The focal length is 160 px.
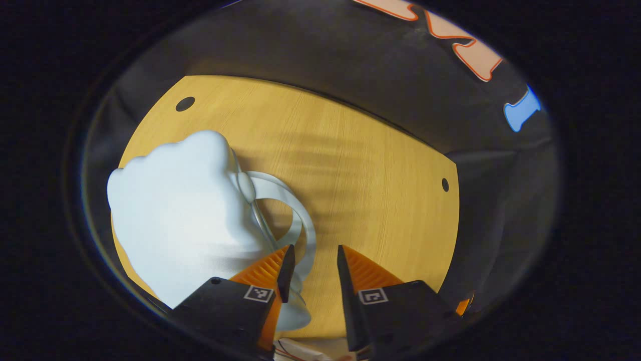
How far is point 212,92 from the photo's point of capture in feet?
0.93

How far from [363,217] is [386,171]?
0.14 m

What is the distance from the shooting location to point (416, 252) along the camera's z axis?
350mm

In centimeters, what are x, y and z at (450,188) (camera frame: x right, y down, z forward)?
(49.4, 2.0, 45.7)

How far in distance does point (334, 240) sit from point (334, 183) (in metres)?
0.13

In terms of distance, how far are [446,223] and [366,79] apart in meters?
0.56

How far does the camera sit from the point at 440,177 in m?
0.45

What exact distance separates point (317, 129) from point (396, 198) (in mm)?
270

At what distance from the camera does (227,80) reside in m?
0.30

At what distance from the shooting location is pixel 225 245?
0.356ft

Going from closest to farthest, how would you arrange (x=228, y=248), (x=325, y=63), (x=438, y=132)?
(x=228, y=248) → (x=325, y=63) → (x=438, y=132)

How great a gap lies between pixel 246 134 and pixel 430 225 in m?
0.56

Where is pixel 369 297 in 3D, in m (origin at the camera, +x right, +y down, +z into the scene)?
(0.026, 0.069, 0.063)

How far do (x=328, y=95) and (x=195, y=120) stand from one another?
0.34 meters

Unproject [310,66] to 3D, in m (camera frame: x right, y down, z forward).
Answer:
(-0.021, -0.298, 0.268)

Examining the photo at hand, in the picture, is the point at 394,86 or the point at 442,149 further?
the point at 442,149

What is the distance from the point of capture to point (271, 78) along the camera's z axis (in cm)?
32.4

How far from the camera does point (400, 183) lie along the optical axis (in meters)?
0.38

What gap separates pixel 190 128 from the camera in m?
0.25

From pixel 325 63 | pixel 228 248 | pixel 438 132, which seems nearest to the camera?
pixel 228 248

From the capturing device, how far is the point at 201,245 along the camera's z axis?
10.1cm

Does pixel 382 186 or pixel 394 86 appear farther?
pixel 382 186

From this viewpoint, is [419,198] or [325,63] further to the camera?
[419,198]
